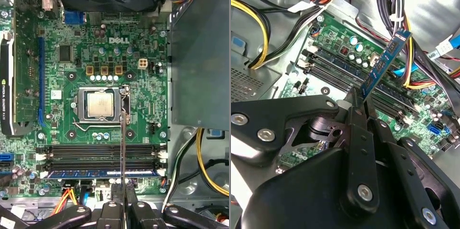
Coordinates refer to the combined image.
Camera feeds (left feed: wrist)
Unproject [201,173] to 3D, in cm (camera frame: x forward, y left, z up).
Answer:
(21.6, -10.0, -6.7)

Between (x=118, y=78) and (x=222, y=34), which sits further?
(x=118, y=78)

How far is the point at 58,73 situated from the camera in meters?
0.241

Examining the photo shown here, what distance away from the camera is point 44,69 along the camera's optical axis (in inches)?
9.37

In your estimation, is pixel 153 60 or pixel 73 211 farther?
pixel 153 60

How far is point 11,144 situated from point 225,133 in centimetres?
28.7

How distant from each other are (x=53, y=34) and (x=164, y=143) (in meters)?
0.200

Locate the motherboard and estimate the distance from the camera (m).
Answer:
(68, 67), 0.242 m

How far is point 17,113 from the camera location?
0.172m

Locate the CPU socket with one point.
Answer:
(101, 105)

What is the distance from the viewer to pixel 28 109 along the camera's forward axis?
7.76 inches

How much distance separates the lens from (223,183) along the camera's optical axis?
0.264 m

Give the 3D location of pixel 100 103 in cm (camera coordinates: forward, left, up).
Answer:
(23.8, 1.8, 1.4)

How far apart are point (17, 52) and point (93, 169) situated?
0.508 feet

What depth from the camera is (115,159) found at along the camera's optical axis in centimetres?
23.9

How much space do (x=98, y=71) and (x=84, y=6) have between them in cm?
7.7

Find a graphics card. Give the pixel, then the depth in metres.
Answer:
(6, 85), 0.169 metres

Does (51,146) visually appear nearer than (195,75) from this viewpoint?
No

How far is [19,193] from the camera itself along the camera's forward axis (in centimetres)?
23.7

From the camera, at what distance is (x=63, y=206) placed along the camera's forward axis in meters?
0.205

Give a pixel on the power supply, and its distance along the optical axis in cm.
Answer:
(217, 62), 15.3 cm
